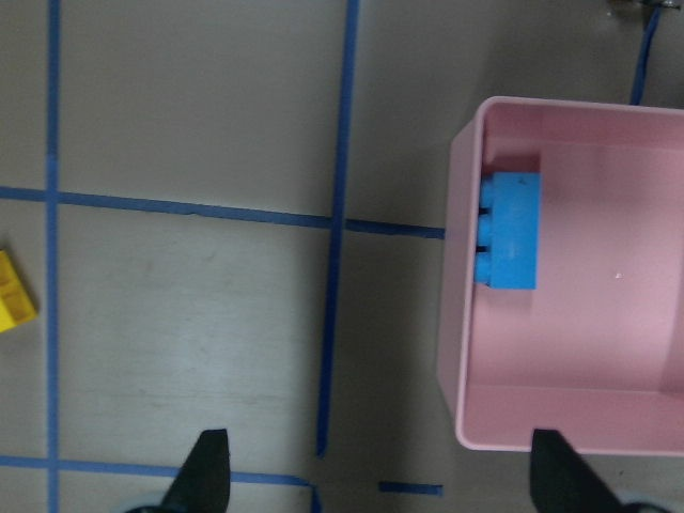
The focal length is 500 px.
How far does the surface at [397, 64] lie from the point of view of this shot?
Around 41.6 centimetres.
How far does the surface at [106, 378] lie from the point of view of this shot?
Around 43.9 centimetres.
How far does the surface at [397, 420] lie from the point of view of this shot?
Around 45.4 centimetres.
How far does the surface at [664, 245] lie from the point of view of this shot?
Around 44.2 centimetres.
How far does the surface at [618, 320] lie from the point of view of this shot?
Around 44.9 centimetres.
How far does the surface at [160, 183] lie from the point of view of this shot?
Around 42.1 centimetres.
